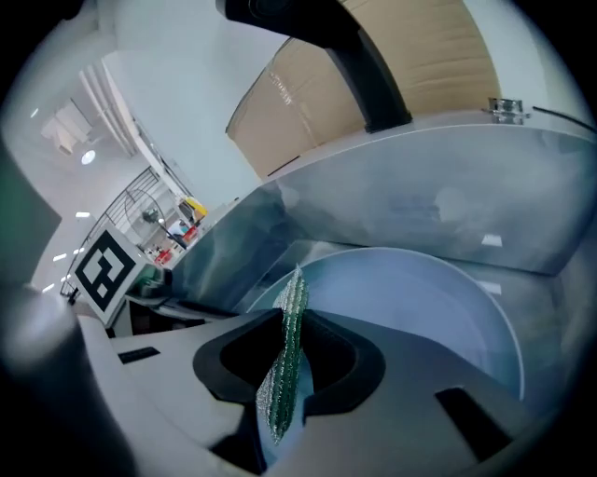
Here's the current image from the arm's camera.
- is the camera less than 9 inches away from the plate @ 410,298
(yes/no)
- yes
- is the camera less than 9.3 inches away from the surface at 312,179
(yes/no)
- yes
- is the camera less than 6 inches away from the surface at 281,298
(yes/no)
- yes
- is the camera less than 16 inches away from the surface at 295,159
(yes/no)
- yes
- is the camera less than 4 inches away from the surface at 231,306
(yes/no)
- no
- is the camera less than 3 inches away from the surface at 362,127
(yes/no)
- no
